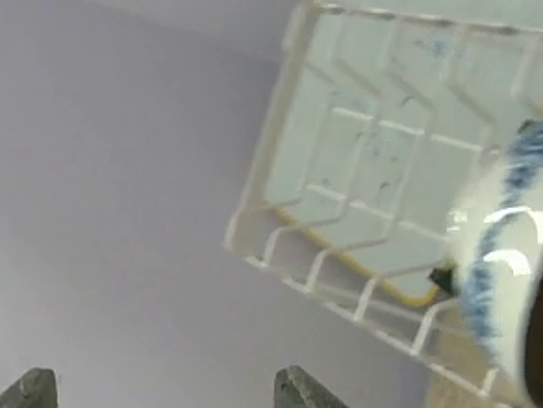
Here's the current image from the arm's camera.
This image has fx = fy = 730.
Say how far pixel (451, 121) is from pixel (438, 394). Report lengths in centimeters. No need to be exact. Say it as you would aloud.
Twenty-three centimetres
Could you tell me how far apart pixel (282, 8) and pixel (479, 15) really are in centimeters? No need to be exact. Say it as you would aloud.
Twenty-two centimetres
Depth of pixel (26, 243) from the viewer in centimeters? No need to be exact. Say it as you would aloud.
Seventy centimetres
